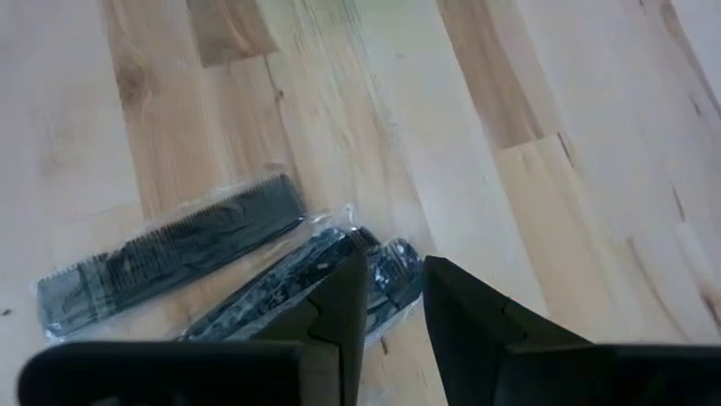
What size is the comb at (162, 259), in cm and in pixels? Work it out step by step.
Real size ~ 12.9 cm
Edges: (39, 314), (300, 199)
Size in pixels = sqrt((300 - 39)**2 + (314 - 199)**2) = 285 px
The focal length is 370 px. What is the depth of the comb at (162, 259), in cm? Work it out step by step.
Depth = focal length * real size / size in pixels = 370 * 12.9 / 285 = 16.7 cm
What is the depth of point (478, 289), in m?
0.081
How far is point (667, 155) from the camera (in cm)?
19.3
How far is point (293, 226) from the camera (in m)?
0.177
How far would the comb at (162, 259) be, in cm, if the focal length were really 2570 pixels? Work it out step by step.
Depth = focal length * real size / size in pixels = 2570 * 12.9 / 285 = 116.3 cm
